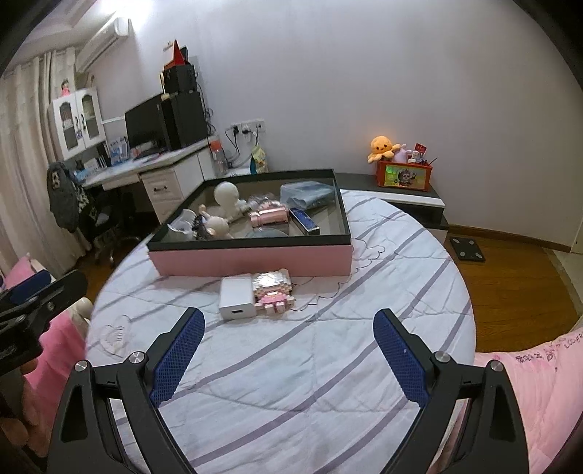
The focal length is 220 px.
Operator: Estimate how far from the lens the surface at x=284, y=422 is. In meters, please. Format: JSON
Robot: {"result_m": 0.144}
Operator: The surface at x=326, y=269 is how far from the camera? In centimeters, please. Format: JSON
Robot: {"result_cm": 26.9}
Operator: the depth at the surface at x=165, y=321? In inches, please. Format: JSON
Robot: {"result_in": 9.3}
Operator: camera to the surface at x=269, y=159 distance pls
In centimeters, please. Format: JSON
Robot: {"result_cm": 148.5}
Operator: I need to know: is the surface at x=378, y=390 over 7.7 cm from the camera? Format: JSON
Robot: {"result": true}
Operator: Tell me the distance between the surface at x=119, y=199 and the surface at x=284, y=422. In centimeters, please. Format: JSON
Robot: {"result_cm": 215.1}
